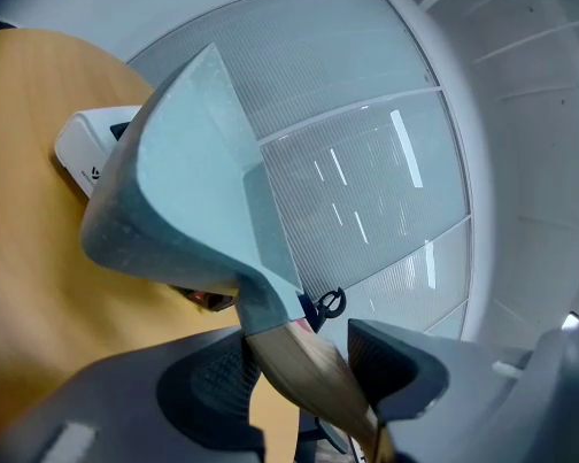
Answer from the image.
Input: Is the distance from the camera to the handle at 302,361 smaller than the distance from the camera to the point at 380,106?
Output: yes
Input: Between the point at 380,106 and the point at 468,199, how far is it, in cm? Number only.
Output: 106.1
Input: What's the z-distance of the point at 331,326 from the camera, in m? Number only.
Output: 1.212
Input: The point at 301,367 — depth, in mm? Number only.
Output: 66
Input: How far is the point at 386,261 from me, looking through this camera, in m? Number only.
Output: 1.093
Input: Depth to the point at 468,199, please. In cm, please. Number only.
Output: 99.5
